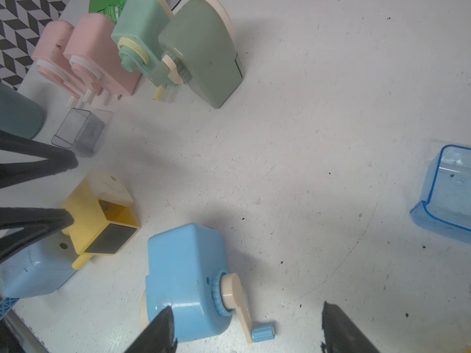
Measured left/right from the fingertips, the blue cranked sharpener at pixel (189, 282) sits 3 centimeters left.
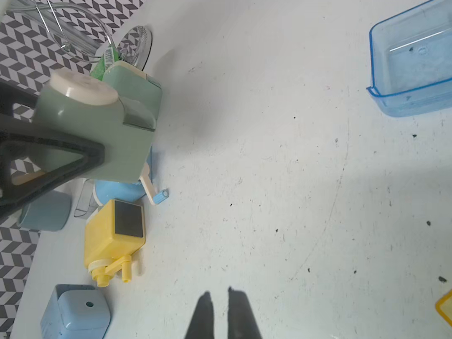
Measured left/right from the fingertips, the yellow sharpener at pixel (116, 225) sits 10 centimeters left.
